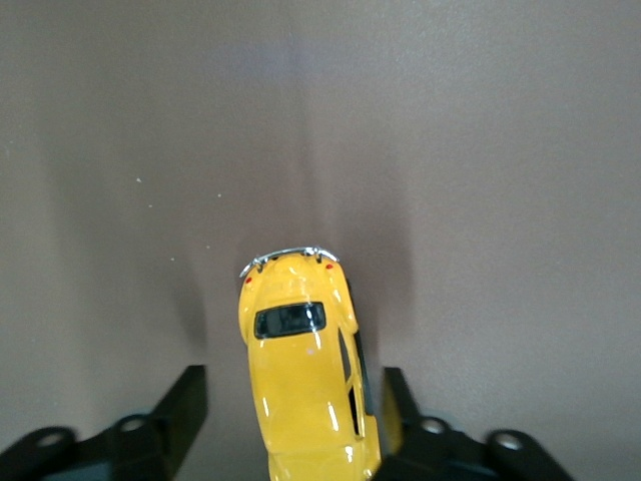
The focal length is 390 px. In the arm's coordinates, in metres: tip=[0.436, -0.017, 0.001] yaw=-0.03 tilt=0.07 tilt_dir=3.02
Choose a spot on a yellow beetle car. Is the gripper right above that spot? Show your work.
Yellow beetle car: pixel (296, 320)
Spot straight below the gripper: (297, 383)
Gap right in the image ≈ 0.004 m
Gap up in the image ≈ 0.036 m
Image right, in the arm's axes = (cos(yaw), sin(yaw)) = (cos(-0.03), sin(-0.03)) = (1.000, -0.030)
Image up, in the arm's axes = (-sin(yaw), cos(yaw)) = (0.030, 1.000)
Move = gap right × image right + gap up × image up = 0.004 × (1.000, -0.030) + 0.036 × (0.030, 1.000) = (0.005, 0.036) m
Target = tip + move = (0.436, -0.017) + (0.005, 0.036) = (0.441, 0.019) m
Length of the move = √(0.005² + 0.036²) = 0.036 m
Lined up (within 0.02 m)? 0.036 ≥ 0.02, so no
